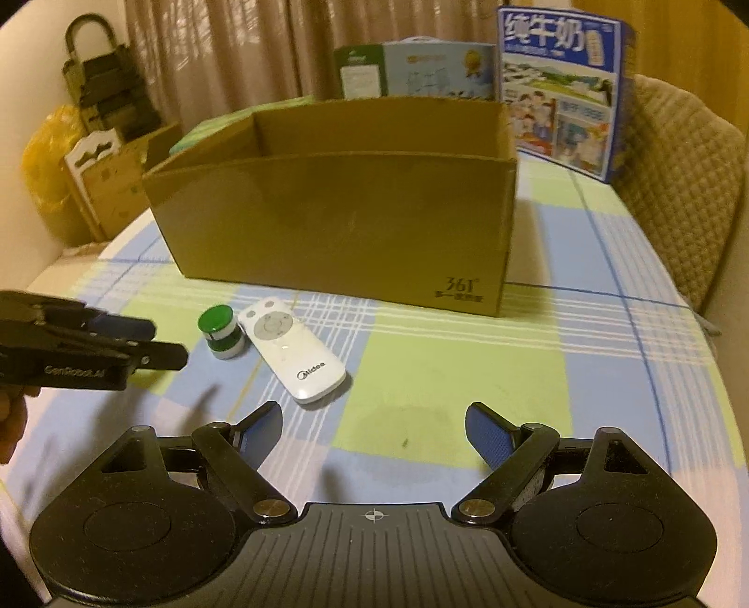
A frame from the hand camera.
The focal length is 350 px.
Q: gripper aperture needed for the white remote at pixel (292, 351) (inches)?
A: 1.6 inches
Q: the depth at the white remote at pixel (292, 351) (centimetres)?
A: 24.1 centimetres
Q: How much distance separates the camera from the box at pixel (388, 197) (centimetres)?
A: 21.6 centimetres
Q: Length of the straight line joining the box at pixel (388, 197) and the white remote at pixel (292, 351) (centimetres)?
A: 12.3 centimetres
